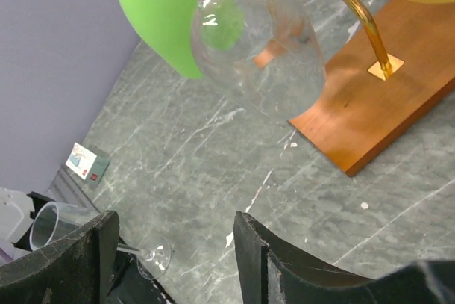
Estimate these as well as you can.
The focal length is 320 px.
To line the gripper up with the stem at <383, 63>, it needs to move 0.203 meters right.
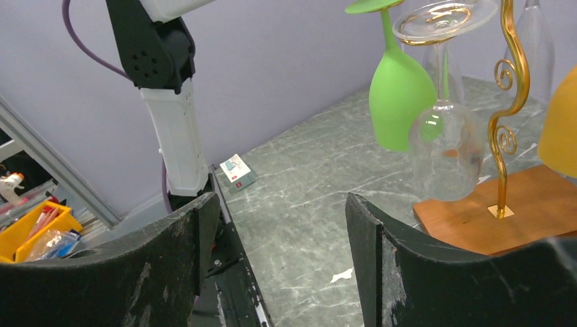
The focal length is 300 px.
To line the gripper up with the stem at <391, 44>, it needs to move 0.111 meters right.
